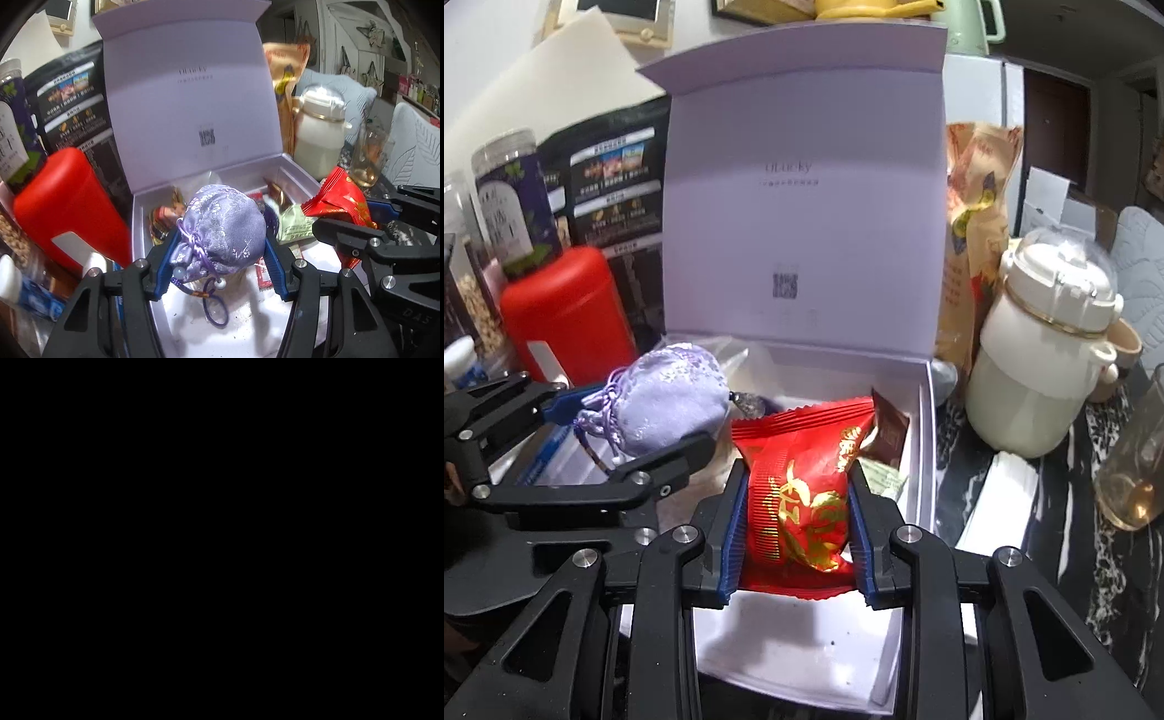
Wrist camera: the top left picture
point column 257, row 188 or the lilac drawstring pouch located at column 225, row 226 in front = lilac drawstring pouch located at column 225, row 226
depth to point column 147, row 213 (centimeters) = 20.4
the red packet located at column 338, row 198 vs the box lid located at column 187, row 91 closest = red packet
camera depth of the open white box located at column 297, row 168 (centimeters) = 21.6
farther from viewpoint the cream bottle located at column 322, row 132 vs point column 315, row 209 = cream bottle located at column 322, row 132
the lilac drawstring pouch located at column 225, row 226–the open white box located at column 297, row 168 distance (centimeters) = 16.9
